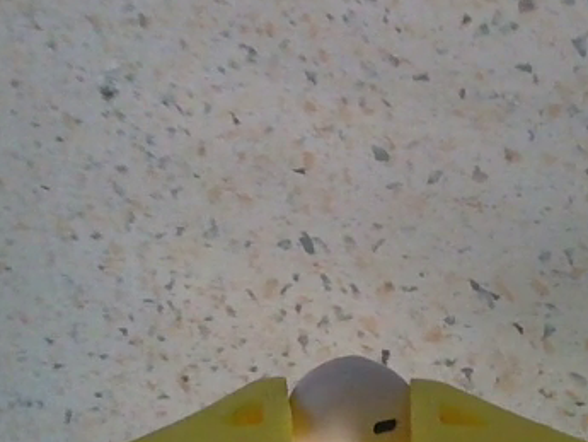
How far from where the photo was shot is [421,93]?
131 millimetres

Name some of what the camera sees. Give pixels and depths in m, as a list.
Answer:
- speckled table (307,11): 0.144 m

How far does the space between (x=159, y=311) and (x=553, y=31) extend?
116mm

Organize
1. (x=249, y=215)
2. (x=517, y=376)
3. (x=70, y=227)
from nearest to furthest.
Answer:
(x=517, y=376) < (x=249, y=215) < (x=70, y=227)

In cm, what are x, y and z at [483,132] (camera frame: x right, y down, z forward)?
(3.6, -1.7, 12.5)

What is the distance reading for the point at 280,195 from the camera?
0.497 feet

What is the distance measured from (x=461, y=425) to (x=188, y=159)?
0.106 metres

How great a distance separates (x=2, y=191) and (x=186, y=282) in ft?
0.248

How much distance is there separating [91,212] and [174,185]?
31mm

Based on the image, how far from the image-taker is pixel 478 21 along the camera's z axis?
123 millimetres

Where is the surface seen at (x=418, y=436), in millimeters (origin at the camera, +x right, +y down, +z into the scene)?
(14, 24, 75)

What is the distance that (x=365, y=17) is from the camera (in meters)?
0.136

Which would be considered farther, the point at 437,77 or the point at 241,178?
the point at 241,178

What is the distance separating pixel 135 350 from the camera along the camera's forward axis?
0.181 meters

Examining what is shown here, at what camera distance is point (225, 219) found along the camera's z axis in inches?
6.33

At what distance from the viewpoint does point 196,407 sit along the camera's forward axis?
0.171 meters

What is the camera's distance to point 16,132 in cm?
20.1

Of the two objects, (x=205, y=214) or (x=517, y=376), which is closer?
(x=517, y=376)
